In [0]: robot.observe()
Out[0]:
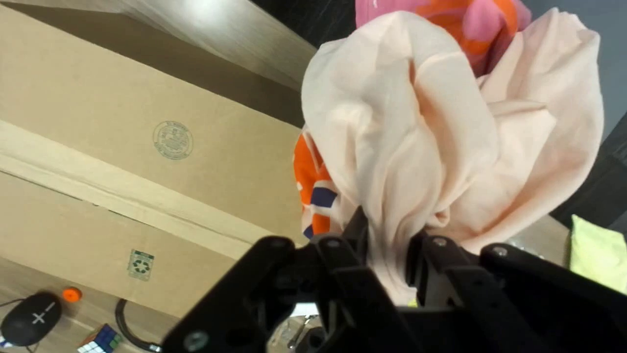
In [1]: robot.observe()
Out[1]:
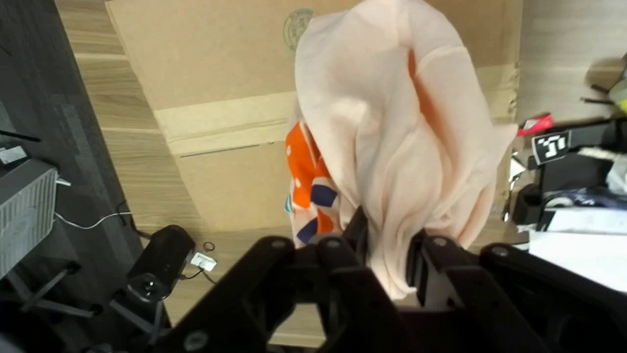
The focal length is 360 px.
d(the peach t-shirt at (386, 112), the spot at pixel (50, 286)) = 263.4cm
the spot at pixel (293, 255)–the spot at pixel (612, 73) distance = 76.7cm
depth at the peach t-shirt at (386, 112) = 15.0cm
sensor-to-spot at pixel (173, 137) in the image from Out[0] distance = 44.8cm
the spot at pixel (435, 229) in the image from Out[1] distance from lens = 14.5cm
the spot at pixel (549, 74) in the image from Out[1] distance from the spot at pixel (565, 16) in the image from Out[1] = 9.5cm
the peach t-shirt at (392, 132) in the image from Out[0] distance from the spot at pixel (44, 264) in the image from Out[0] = 59.4cm
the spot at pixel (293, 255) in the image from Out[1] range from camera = 11.8cm
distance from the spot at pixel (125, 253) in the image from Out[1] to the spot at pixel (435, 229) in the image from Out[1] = 225.9cm
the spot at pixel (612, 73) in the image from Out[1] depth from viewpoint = 63.2cm
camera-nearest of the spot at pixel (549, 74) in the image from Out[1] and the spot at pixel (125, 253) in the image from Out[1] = the spot at pixel (549, 74) in the image from Out[1]
